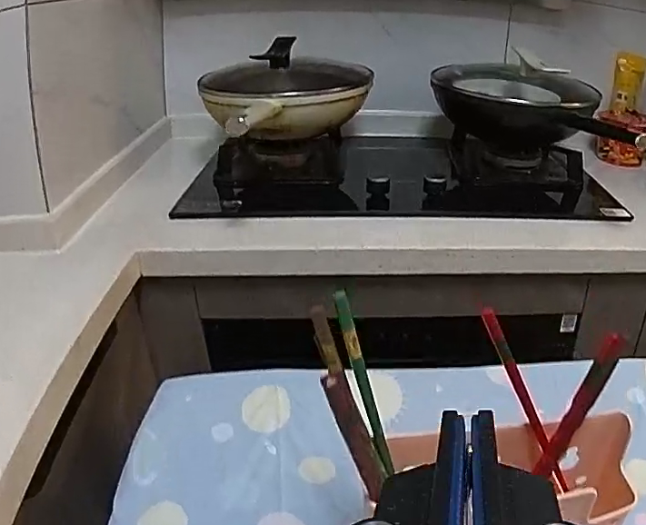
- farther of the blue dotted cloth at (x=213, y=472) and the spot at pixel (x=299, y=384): The spot at pixel (x=299, y=384).
